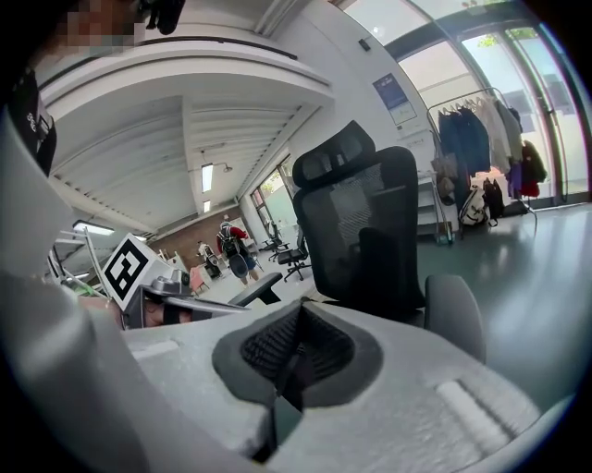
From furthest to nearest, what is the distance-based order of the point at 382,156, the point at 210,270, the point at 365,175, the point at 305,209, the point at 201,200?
the point at 210,270, the point at 201,200, the point at 305,209, the point at 365,175, the point at 382,156

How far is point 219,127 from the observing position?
175.4 cm

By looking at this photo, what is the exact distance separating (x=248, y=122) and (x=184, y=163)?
4.696 ft

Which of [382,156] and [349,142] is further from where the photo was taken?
[349,142]

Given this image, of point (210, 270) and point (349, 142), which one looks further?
point (210, 270)

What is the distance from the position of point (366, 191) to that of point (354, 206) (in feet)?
0.226

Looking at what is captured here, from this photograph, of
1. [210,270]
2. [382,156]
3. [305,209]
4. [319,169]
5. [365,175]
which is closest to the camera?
[382,156]

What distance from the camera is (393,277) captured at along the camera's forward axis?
0.419 m

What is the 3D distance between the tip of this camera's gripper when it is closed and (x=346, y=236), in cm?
47.2

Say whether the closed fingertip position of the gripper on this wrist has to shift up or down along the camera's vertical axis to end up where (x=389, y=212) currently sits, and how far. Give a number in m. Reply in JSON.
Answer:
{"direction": "up", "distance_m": 0.114}

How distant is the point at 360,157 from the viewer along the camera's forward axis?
0.419 meters

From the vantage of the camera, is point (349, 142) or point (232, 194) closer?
point (349, 142)

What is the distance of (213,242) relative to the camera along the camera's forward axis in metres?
4.719

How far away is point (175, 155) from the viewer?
1.727 metres

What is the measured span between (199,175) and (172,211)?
7.713 ft

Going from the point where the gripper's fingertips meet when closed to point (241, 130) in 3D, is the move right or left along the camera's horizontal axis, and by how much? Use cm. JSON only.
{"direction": "left", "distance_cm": 99.4}

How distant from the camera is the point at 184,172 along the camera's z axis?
2319 millimetres

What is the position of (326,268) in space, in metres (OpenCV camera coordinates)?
(0.134, 0.172, 0.644)

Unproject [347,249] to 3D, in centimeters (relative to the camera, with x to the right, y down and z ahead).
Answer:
(19.8, 7.2, 54.1)

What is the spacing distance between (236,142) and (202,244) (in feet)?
12.540

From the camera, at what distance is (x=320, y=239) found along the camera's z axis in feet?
2.078

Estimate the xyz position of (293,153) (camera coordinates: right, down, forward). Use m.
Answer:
(-0.086, -1.685, 2.795)

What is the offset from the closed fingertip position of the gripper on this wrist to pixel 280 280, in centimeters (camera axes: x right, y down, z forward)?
(-35.0, 96.9, 274.8)

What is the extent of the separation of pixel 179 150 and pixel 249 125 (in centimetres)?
124.5

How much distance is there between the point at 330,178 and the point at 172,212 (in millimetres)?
5370

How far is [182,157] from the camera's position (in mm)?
1882

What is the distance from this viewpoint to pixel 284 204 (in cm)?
397.1
